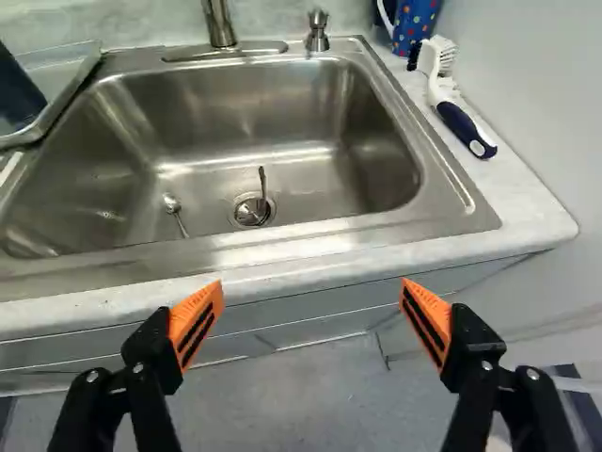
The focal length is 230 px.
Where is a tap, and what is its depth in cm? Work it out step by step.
Pixel: (222, 37)
Opposite edges: (207, 25), (230, 20)
Apparent span = sqrt((230 - 207)^2 + (25 - 20)^2) = 24 px
Physical span: about 4.6 cm
Distance from the camera = focal length * physical span / apparent span = 230 * 4.6 / 24 = 44.1 cm
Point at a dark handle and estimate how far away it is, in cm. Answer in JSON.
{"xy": [456, 120], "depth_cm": 32.0}
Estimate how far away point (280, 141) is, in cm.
58.1
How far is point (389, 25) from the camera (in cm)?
45.8
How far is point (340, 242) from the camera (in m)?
0.24
